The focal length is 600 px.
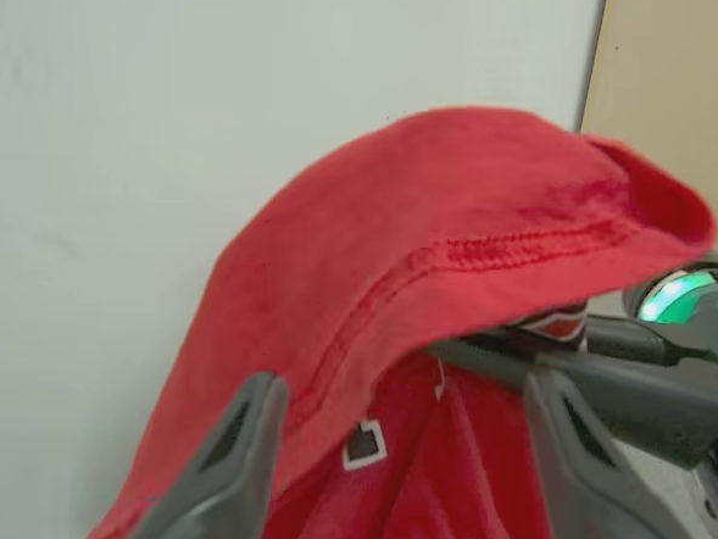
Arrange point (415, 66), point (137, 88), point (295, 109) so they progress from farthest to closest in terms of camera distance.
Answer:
point (415, 66), point (295, 109), point (137, 88)

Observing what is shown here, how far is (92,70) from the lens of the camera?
1.963 feet

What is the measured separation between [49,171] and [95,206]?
0.057 metres

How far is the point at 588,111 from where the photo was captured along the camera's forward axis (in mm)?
1616

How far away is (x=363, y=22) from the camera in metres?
0.888

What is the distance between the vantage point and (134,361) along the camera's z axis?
0.699 metres

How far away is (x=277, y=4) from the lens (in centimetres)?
75.9

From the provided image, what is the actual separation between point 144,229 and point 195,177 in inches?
3.47

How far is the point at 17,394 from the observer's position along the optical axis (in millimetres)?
595

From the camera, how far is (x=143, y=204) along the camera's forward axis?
0.668 m

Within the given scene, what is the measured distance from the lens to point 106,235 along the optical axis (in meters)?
0.641

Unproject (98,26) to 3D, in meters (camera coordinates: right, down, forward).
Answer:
(-0.243, -0.226, 0.595)

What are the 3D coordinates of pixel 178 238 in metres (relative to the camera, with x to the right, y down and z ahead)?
(-0.209, -0.035, 0.713)

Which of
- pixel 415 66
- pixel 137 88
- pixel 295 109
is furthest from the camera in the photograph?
pixel 415 66

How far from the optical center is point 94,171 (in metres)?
0.618

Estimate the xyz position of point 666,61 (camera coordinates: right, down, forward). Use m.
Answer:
(0.759, -0.512, 1.487)

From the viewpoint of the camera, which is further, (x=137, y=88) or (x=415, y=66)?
(x=415, y=66)

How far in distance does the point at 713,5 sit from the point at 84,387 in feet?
5.075

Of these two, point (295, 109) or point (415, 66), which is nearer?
point (295, 109)

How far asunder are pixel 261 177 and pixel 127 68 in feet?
0.707

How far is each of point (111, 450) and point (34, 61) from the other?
419 mm

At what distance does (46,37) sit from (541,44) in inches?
43.89

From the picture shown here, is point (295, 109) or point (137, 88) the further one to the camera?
point (295, 109)
